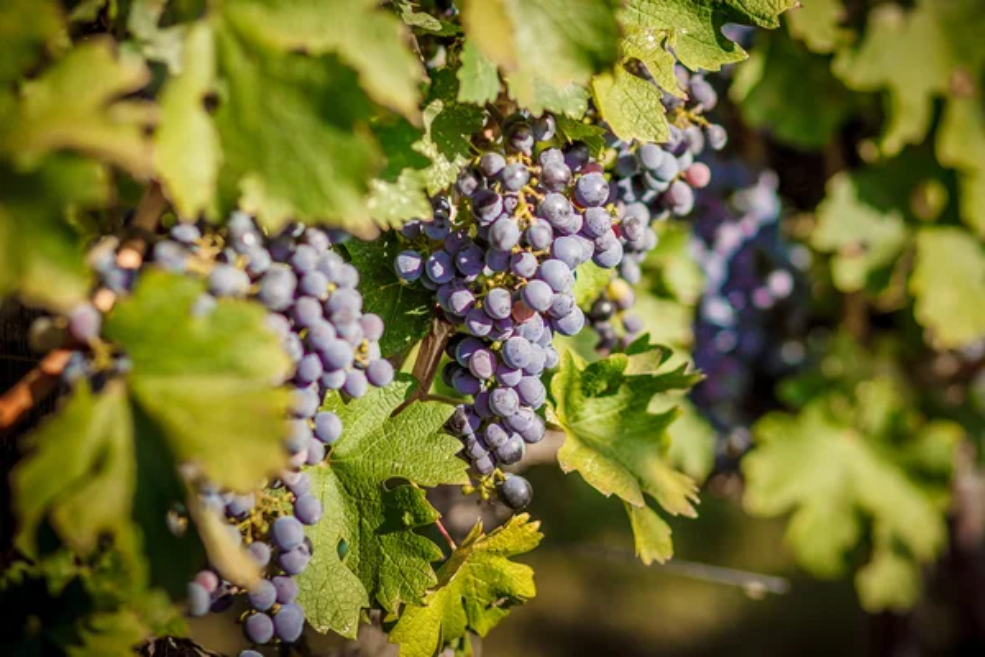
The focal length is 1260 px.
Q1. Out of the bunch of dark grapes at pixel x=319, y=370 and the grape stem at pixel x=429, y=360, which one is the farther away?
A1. Probably the grape stem.

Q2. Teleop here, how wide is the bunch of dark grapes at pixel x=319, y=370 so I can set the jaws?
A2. It measures about 10.9 cm.

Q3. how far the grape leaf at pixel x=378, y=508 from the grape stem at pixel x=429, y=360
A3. About 6.5 cm apart.

